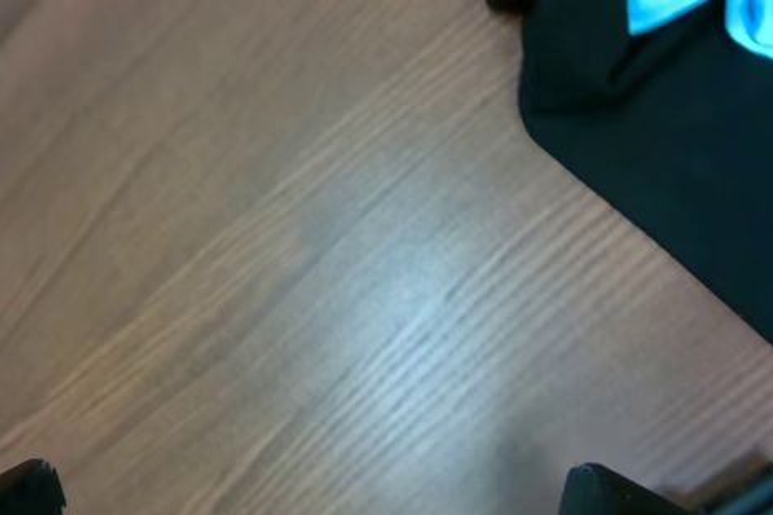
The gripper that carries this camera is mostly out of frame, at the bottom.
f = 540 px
Prompt: Depth estimate for the dark fabric at 696,131, please. Use millimetres.
Response: 343 millimetres

Prompt: Shift needed to aim at the dark fabric at 696,131, excluding any forward motion, in millimetres?
Response: Right by 247 millimetres / up by 25 millimetres

